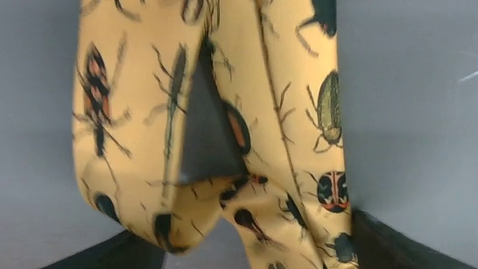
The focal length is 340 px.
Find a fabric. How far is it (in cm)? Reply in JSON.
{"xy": [264, 20], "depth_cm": 8.4}
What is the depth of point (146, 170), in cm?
8.7
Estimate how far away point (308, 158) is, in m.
0.105
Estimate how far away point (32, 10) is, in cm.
10.1
